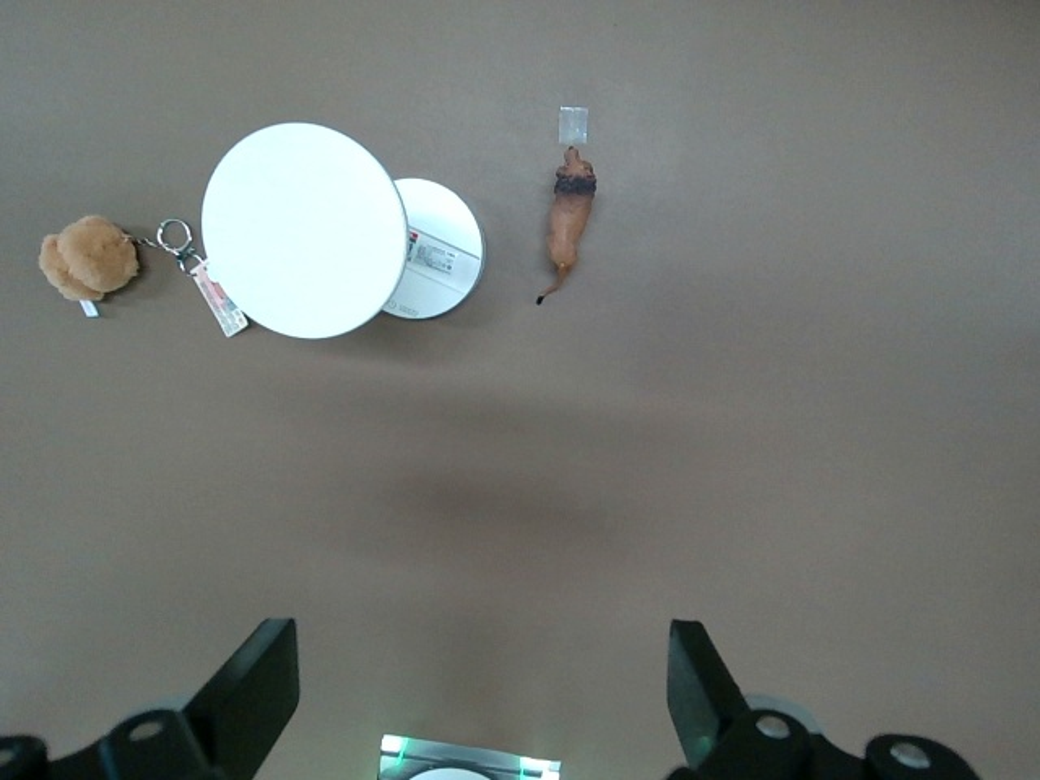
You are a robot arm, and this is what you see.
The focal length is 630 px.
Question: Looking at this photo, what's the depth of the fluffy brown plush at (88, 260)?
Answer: 20.8 in

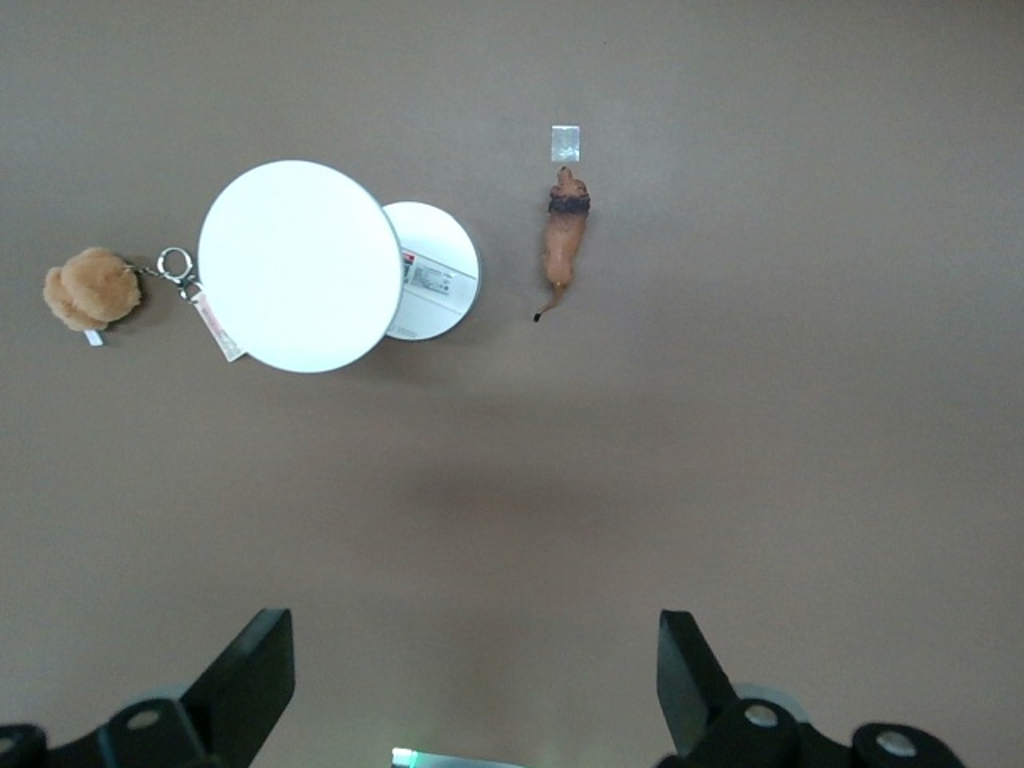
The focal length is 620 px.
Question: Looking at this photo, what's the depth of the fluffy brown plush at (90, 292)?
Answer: 20.8 in

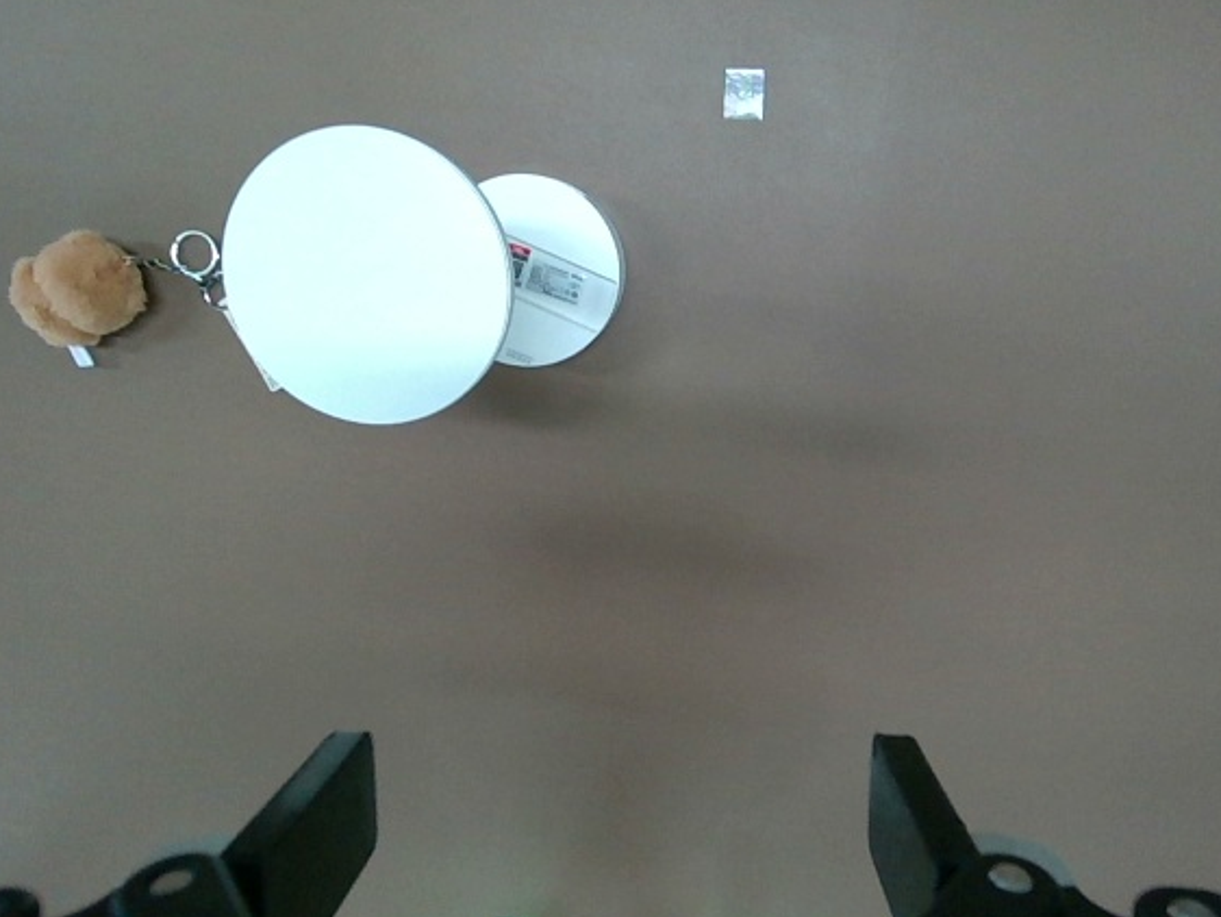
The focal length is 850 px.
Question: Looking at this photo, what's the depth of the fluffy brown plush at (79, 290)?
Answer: 20.1 in

